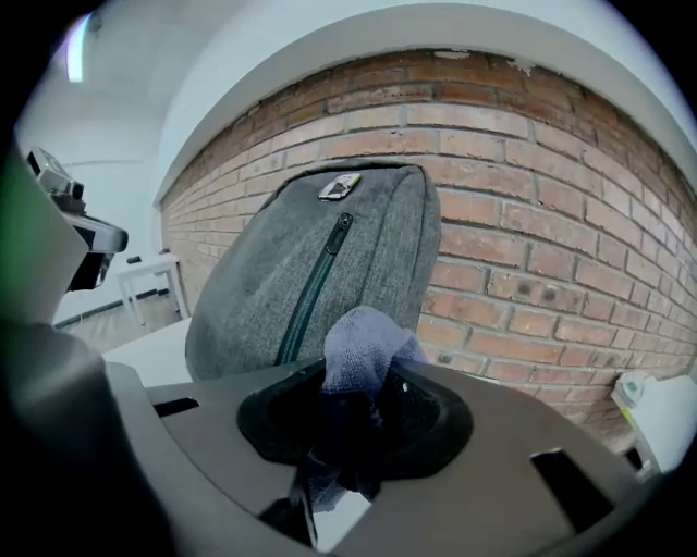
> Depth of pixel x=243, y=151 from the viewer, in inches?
That's 16.6 inches.
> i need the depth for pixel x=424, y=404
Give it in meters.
It's 0.055 meters away.
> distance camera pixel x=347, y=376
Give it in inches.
Somewhere near 2.9 inches.
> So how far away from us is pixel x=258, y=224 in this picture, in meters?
I'd estimate 0.192 meters.
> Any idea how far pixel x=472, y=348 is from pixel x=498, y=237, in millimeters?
Just about 216 millimeters.
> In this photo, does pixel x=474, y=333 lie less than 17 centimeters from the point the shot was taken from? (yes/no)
No.
